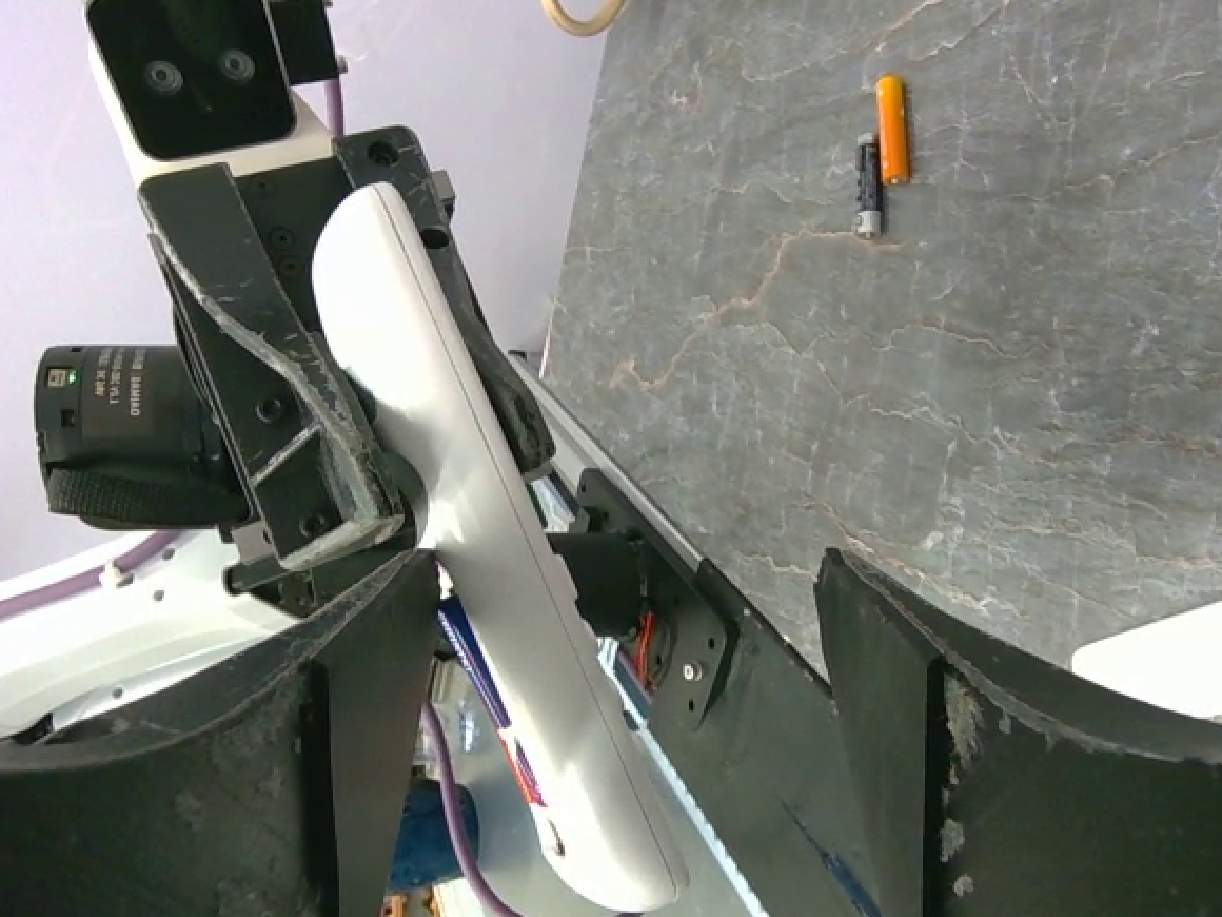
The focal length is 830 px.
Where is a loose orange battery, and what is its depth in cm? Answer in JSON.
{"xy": [890, 125], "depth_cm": 32.7}
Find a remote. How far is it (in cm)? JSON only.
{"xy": [464, 488], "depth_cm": 14.3}
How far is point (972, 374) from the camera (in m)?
0.300
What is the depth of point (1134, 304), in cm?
24.7
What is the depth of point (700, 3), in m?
0.476
